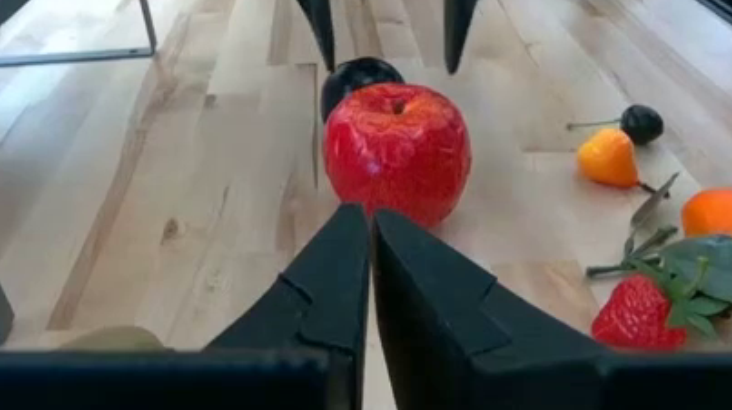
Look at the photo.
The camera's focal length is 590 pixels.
**Question:** If someone blew on the strawberry at (629, 327) from the side facing the middle of the photo, which way would it drift in the image, right or left?
**Answer:** right

**Question:** Is the red tomato-like fruit at (395, 129)'s pixel column index in the image higher than the strawberry at (629, 327)'s?
**Answer:** no

